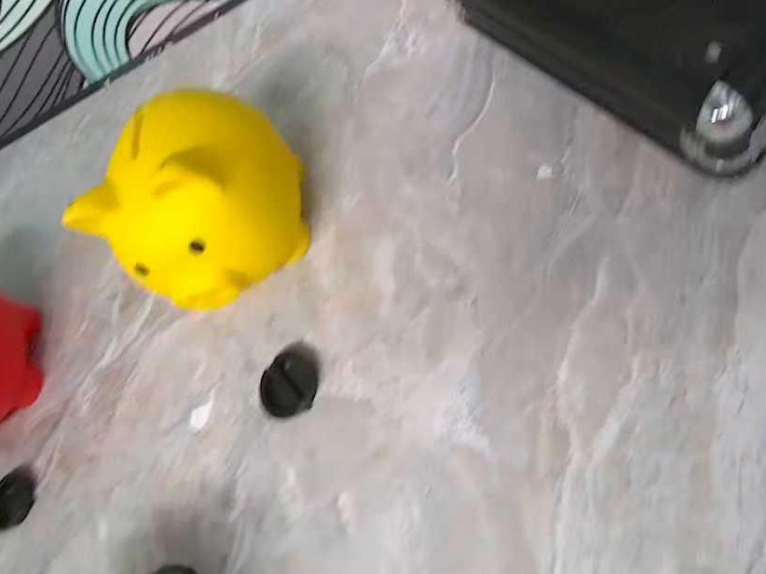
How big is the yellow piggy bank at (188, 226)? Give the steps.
Actual span ~ 11.0 cm
Edge pixels: (146, 286), (266, 118)
Apparent span = sqrt((266 - 146)**2 + (286 - 118)**2) = 206 px
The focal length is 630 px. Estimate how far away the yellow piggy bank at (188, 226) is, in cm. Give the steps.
Depth = focal length * actual span / apparent span = 630 * 11.0 / 206 = 33.6 cm
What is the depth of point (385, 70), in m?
0.425
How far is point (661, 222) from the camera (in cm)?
31.4
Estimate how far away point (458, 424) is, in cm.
31.6
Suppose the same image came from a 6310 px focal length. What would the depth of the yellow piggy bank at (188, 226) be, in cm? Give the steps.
Depth = focal length * actual span / apparent span = 6310 * 11.0 / 206 = 336.9 cm
